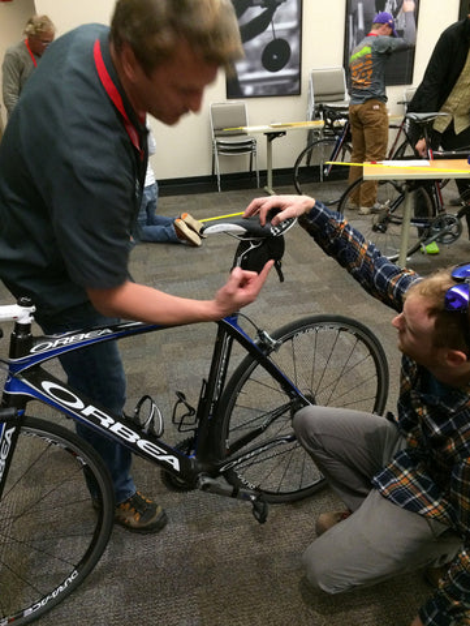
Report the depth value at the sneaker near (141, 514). Roughly 191 cm
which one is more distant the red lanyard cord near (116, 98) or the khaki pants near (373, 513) The khaki pants
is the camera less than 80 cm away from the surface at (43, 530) No
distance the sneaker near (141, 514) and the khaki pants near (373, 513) Roughly 74 cm
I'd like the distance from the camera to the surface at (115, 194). Roughly 126 cm
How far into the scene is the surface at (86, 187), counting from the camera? Roughly 123 cm
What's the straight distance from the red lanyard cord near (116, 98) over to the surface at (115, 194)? Roughly 19 cm
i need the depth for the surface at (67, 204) Roughly 124 cm
